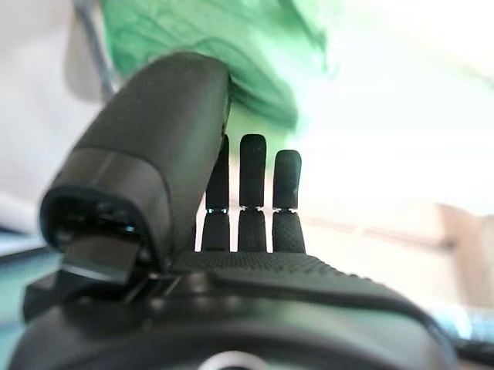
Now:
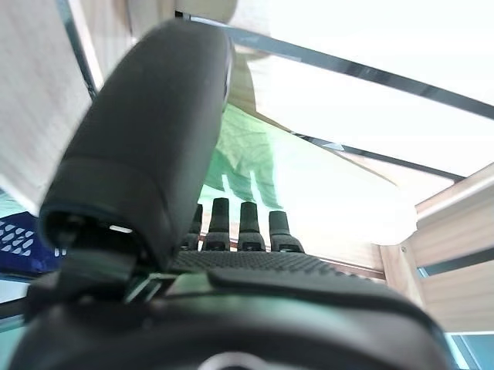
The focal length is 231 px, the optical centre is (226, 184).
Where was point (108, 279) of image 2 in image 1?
on the gripper
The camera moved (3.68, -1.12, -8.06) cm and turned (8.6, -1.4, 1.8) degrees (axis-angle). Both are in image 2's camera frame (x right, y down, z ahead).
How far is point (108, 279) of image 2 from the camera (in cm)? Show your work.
In image 1: it moves with the camera, so can't triangulate
Depth by eye ≈ 4.9 cm
